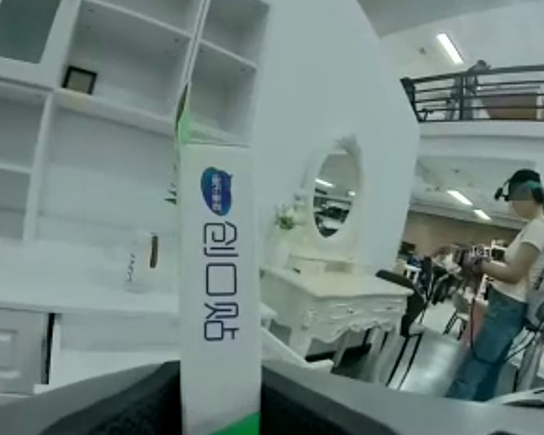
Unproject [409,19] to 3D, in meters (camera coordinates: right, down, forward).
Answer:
(2.402, -3.197, 4.148)

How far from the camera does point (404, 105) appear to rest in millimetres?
2281

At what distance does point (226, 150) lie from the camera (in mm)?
98

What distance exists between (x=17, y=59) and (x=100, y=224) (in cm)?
66.6

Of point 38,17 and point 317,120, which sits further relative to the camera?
point 317,120

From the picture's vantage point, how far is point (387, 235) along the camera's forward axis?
2329mm

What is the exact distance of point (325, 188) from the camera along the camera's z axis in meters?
1.843

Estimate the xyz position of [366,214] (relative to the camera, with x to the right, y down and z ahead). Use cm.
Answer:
(68.2, -2.2, 207.4)

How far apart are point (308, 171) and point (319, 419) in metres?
1.626

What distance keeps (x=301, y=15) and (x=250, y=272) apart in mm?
1814

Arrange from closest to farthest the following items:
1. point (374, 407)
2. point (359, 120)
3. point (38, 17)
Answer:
point (374, 407)
point (38, 17)
point (359, 120)

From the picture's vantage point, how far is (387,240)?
92.20 inches

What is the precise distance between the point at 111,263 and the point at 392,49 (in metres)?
5.547

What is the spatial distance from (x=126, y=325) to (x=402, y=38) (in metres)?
5.694

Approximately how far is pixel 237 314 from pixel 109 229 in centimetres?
112.1

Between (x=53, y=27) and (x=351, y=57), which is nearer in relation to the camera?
(x=53, y=27)

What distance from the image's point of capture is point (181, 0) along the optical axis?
1.012 m

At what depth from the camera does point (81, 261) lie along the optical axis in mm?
737

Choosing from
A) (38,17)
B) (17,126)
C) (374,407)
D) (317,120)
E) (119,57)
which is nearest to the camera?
(374,407)

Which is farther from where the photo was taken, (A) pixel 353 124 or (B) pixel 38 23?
(A) pixel 353 124

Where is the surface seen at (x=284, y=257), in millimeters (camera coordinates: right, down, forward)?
(66, 209, 1487)

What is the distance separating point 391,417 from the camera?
0.067 metres

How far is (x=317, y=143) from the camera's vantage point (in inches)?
66.08
